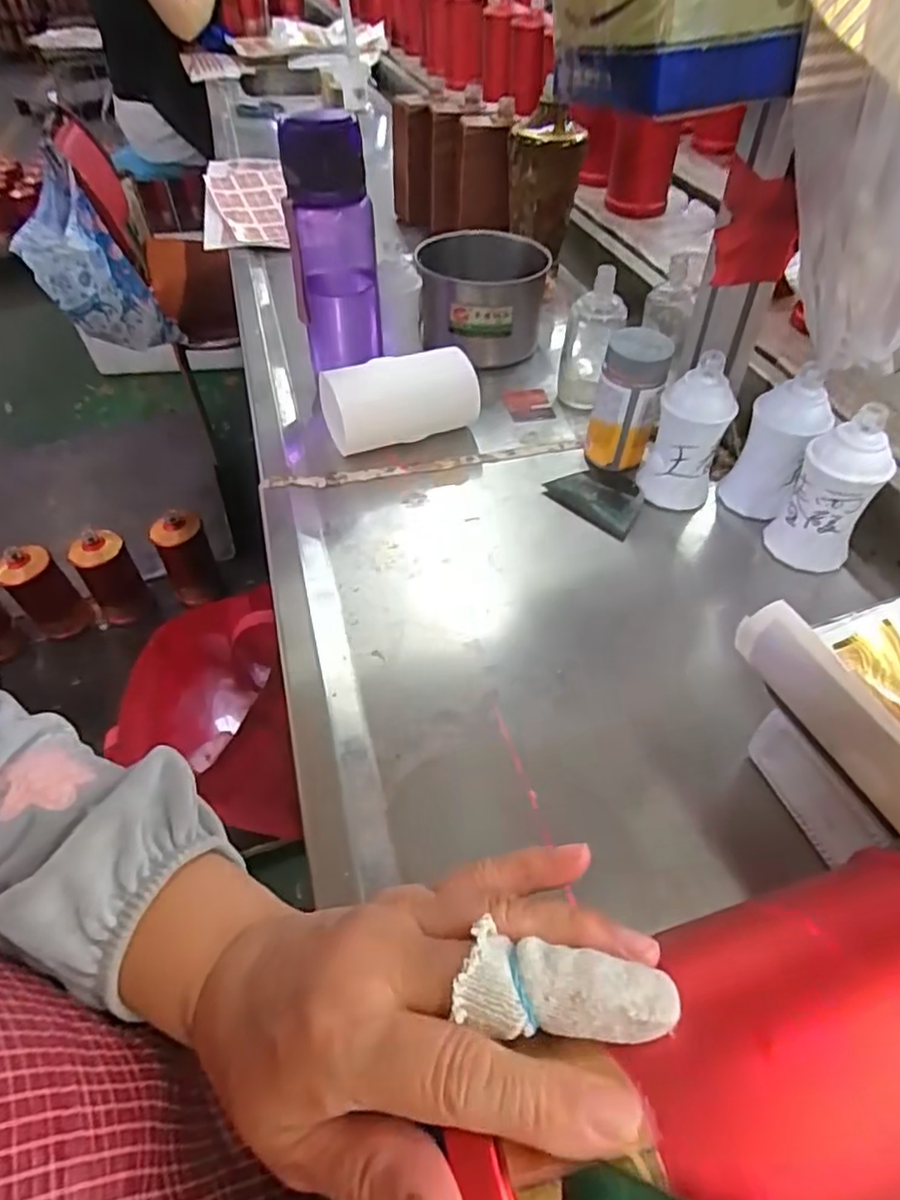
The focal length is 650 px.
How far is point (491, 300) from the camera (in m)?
0.66
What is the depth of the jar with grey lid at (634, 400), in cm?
54.0
